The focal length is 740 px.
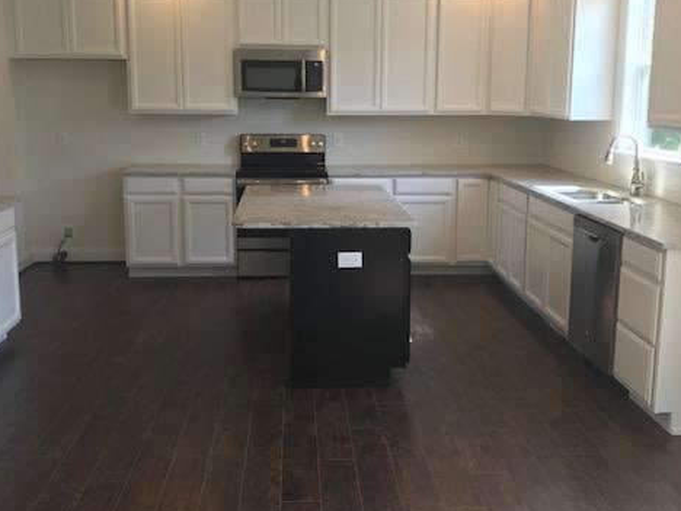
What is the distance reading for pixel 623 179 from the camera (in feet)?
16.2

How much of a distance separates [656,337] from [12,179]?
5.12 meters

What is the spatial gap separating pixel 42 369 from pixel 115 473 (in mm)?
1385

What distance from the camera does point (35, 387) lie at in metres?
3.88

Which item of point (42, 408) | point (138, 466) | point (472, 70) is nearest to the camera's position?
point (138, 466)

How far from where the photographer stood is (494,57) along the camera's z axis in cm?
606

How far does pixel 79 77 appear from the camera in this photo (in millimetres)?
6318

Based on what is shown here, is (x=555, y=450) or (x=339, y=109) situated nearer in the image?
(x=555, y=450)

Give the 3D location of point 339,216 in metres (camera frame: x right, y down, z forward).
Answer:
(0.00, -0.20, 3.78)

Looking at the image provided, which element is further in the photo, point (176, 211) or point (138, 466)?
point (176, 211)

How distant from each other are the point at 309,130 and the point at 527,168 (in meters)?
1.93

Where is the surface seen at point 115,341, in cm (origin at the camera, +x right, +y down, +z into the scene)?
(-140, 53, 461)

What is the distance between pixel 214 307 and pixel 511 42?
3152 millimetres

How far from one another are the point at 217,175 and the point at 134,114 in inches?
38.5

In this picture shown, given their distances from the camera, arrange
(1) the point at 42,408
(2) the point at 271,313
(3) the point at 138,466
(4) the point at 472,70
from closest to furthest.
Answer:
(3) the point at 138,466 < (1) the point at 42,408 < (2) the point at 271,313 < (4) the point at 472,70

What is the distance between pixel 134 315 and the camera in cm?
515

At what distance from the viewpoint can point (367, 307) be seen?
12.6 feet

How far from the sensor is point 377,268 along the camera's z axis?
380cm

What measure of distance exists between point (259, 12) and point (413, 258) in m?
2.37

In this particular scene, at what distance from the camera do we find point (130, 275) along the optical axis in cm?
616

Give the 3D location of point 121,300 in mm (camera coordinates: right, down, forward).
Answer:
(-1624, 333, 5491)

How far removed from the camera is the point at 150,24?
5.89 m

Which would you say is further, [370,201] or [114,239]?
[114,239]
